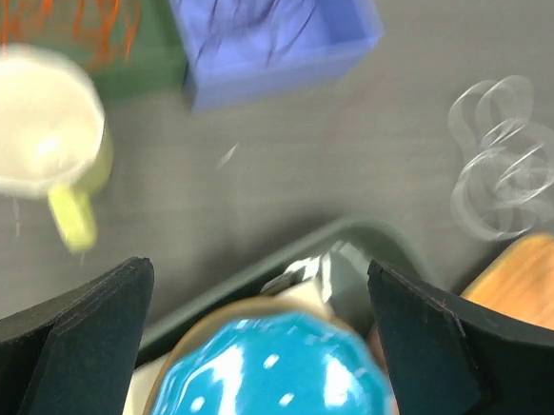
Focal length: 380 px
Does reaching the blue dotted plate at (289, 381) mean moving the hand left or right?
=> right
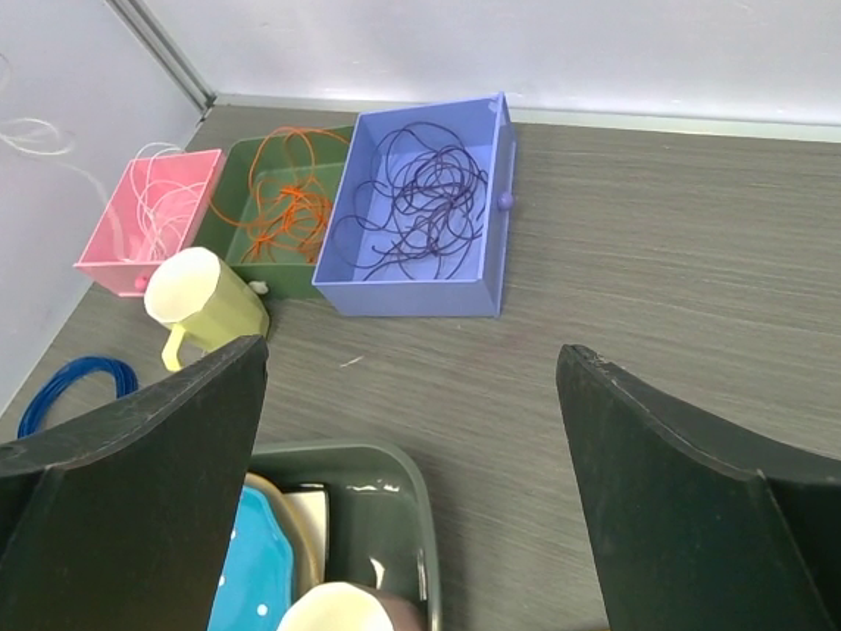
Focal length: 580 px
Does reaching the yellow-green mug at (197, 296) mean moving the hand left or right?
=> left
